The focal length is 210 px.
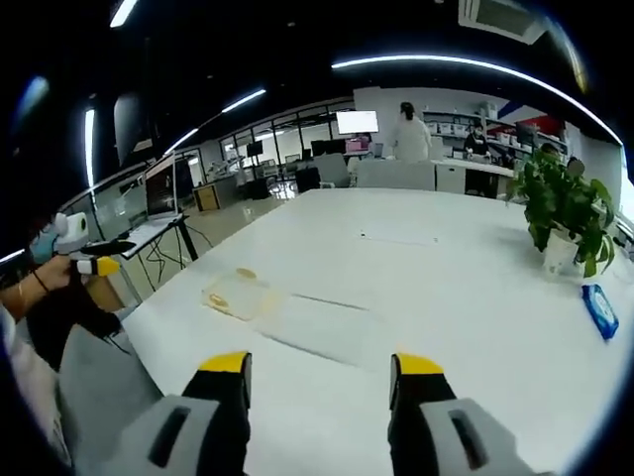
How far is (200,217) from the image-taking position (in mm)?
4343

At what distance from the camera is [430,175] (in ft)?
3.13

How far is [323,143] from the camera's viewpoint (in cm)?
475.1

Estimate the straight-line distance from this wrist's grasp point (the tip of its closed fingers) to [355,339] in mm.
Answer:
188

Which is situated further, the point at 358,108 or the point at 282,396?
the point at 358,108

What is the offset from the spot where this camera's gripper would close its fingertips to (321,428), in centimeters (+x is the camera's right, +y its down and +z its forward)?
(-0.8, 14.8, 5.3)

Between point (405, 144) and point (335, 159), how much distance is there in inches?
36.84

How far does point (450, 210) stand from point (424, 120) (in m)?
4.60

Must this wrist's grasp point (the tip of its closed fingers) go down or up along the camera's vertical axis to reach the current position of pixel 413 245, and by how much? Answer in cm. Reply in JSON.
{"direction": "up", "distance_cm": 7.9}

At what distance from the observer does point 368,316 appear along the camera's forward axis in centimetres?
33.1

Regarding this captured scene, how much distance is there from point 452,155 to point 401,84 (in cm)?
206.7

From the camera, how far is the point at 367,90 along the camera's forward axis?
12.667ft

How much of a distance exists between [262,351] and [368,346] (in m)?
0.16

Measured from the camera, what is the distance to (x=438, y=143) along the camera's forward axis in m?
2.29

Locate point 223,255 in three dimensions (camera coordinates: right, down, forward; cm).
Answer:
(-30.8, 0.3, 62.5)

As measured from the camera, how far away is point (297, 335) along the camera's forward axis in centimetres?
32.0

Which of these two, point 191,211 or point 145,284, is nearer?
point 145,284

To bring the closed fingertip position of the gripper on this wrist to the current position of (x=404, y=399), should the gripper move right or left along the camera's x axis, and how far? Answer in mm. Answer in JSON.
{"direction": "right", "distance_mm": 23}

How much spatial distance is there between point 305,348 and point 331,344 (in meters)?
0.04

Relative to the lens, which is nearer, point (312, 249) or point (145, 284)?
point (312, 249)

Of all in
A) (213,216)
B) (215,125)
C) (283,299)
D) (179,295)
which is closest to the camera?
(283,299)

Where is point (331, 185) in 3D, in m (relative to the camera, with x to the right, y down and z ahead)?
(0.143, -0.765, 2.242)

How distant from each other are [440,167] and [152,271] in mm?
4251

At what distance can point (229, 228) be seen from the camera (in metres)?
3.21

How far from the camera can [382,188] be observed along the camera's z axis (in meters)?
1.09

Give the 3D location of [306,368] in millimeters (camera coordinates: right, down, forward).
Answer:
(-17, 161, 263)

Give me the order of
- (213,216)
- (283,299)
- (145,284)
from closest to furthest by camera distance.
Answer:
1. (283,299)
2. (145,284)
3. (213,216)
